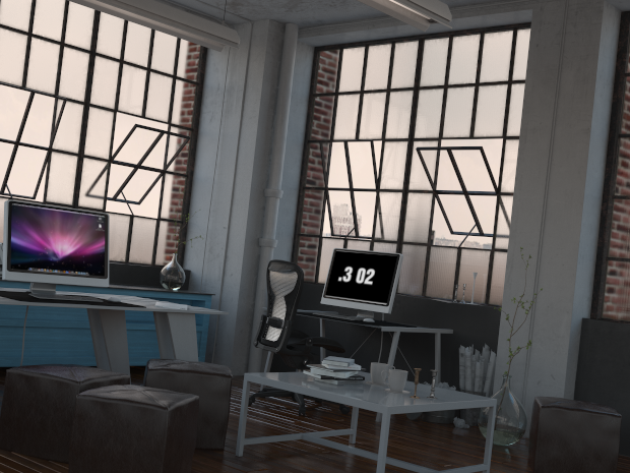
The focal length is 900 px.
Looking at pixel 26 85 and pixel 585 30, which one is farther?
pixel 26 85

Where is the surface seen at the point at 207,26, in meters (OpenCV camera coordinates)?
(-0.75, -1.47, 6.33)

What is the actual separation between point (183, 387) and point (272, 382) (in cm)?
52

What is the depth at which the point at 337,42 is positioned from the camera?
8430mm

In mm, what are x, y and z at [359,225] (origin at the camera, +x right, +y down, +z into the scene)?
(407, -103, 8309)

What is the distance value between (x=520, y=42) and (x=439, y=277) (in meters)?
2.01

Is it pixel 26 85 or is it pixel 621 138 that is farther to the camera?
pixel 26 85

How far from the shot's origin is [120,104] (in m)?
8.10

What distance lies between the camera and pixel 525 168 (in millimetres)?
6735

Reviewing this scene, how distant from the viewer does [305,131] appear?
8675 mm

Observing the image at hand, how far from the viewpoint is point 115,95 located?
8052 millimetres

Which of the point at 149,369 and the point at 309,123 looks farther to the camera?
the point at 309,123

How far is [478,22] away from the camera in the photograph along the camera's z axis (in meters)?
7.34

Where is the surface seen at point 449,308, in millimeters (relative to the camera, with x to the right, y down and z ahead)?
(1082, 580, 7249)

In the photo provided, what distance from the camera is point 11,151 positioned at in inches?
290

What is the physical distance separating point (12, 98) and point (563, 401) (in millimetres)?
4771

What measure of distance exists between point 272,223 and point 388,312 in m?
1.77

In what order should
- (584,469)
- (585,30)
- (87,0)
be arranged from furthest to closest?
(585,30) > (87,0) > (584,469)

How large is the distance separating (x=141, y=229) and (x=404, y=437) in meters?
3.55

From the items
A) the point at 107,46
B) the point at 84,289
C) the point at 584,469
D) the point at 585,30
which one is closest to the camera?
the point at 584,469

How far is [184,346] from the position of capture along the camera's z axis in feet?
19.0

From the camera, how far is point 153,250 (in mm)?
8473

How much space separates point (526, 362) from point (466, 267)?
1.08 meters
